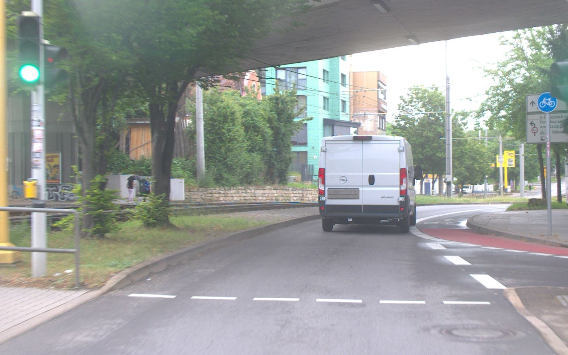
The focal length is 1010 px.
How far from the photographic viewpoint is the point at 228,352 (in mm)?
8278

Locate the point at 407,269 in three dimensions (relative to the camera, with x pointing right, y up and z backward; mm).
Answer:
(1870, -1404, -15073)

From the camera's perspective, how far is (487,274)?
14.2 m

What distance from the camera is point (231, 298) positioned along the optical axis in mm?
11632

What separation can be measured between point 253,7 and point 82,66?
12.1 feet

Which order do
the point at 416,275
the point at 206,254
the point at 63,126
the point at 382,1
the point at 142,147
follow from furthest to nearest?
the point at 142,147 > the point at 63,126 > the point at 382,1 > the point at 206,254 > the point at 416,275

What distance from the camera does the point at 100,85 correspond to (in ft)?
52.2

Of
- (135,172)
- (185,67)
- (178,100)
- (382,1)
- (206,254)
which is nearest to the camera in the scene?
(206,254)

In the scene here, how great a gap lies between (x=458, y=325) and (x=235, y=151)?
6529cm

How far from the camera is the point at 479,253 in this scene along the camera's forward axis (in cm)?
1789

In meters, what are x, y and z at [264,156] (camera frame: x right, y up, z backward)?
(-1.35, 1.33, -78.53)

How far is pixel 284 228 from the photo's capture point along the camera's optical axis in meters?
24.0

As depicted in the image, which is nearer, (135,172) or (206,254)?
(206,254)

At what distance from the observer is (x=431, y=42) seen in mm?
37273

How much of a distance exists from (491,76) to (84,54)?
36797mm

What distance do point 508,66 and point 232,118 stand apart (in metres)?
30.8

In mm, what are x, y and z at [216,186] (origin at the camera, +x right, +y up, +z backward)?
(-4680, -887, -71951)

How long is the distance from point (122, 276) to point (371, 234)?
35.3 feet

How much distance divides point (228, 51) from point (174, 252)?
375cm

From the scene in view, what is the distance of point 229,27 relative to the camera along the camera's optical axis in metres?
17.2

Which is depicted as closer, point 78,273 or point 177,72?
point 78,273

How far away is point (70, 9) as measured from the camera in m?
13.2

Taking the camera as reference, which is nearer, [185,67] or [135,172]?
[185,67]
